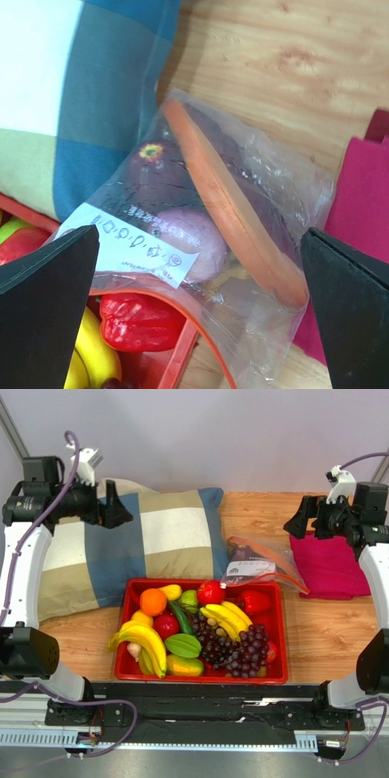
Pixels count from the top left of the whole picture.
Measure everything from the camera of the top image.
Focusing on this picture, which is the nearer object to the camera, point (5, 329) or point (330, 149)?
point (5, 329)

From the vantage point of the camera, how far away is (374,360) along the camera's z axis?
8.6cm

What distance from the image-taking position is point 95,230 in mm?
145

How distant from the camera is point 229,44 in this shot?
0.44 m

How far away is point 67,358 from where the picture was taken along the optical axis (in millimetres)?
117

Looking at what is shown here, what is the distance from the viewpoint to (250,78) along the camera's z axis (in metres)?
0.42

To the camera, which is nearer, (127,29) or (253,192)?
(253,192)

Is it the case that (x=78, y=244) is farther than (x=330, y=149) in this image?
No

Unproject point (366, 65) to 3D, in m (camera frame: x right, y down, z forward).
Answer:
(0.190, -0.143, 0.379)

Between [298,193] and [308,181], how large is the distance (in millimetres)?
20

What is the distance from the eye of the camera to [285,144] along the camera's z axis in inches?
15.50

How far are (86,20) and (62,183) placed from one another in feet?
0.54

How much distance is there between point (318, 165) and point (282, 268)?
5.55 inches

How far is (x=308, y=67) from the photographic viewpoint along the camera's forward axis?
1.313 ft

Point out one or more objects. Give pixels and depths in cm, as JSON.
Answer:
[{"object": "pink ball", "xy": [192, 234], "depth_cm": 29.9}, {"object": "long orange-rimmed slice", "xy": [227, 207], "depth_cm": 29.6}, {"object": "white label", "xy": [125, 247], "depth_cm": 29.7}]

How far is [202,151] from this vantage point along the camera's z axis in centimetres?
32.4

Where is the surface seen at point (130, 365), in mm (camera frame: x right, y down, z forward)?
(-75, 199, 405)

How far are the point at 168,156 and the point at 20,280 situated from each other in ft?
0.84
